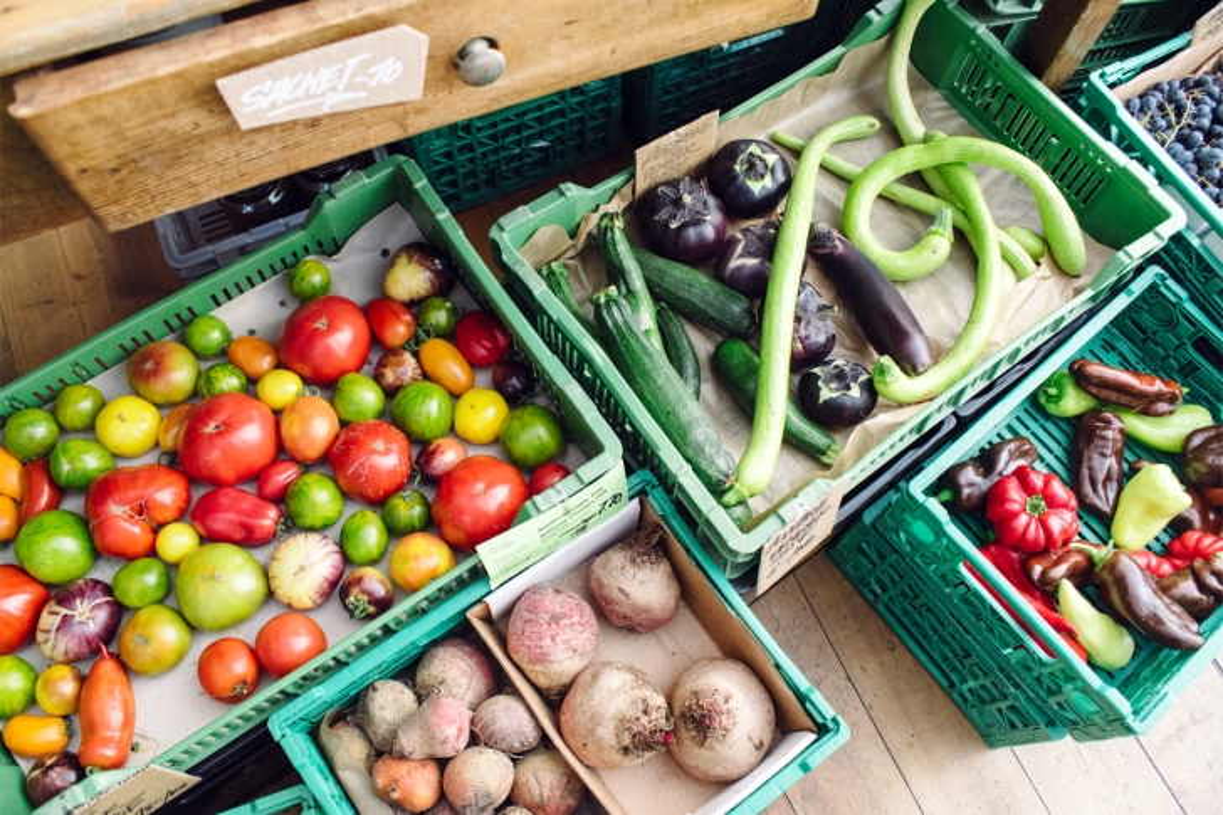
[request] depth from camera for the green zucchini near x=662, y=394
I need it in centimetres.
[reply] ~95.0 cm
[request] Estimate how far the red tomato near x=135, y=508 lies from the green zucchini near x=662, y=394 in the physical scene. I need it in centimetres.
[reply] ~46.1 cm
[request] Is the gap between the camera and point x=844, y=639 smaller than 200 cm? Yes or no?
[reply] yes
